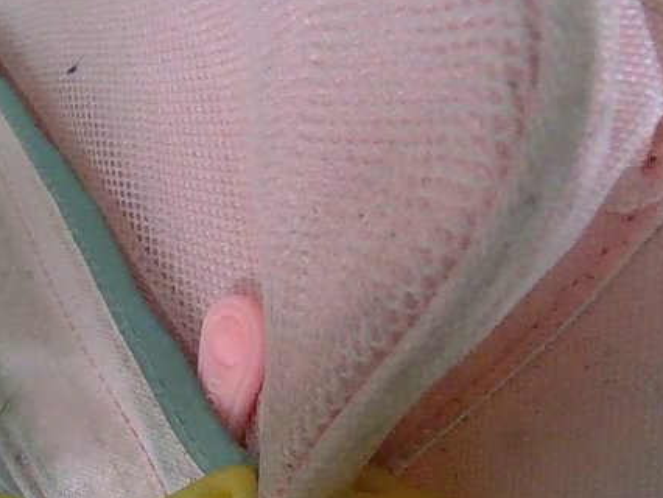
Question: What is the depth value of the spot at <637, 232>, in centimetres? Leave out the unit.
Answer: 7.3

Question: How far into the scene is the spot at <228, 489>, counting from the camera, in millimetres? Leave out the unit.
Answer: 80

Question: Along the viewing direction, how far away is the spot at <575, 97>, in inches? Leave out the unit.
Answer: 2.5

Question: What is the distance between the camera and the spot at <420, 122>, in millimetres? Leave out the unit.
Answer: 70

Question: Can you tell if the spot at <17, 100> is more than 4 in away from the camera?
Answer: yes

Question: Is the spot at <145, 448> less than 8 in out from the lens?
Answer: yes

